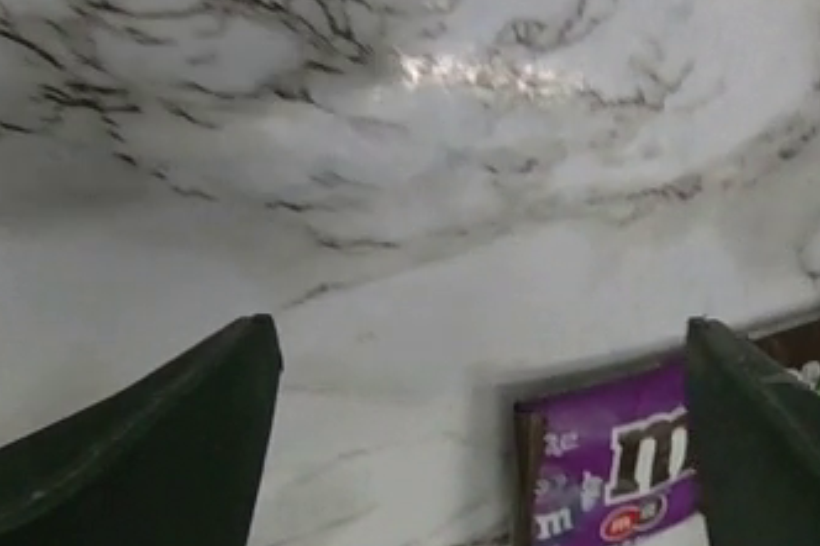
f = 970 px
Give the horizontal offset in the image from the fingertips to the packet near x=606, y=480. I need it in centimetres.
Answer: 2.8 centimetres right to line up with the packet near x=606, y=480.
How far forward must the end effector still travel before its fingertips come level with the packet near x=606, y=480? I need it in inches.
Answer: 0.9 inches from the fingertips.
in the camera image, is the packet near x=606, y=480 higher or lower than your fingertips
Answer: The packet near x=606, y=480 is lower in the camera image.
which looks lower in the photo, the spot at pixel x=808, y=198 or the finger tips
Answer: The finger tips are lower in the photo.
